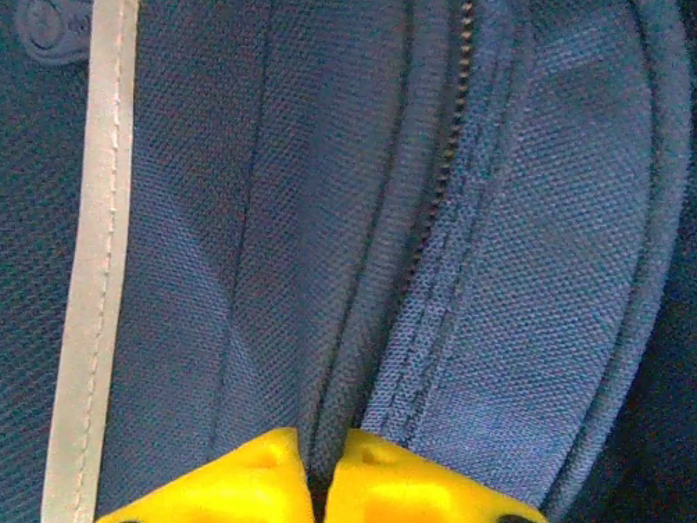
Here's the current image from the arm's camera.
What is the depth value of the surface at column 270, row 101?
Roughly 9.8 centimeters

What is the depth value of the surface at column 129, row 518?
Roughly 6.3 centimeters

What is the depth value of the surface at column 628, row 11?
Roughly 8.3 centimeters

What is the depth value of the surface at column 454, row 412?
Roughly 9.4 centimeters

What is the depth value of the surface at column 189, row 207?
Roughly 10.7 centimeters

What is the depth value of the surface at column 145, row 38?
Roughly 10.4 centimeters

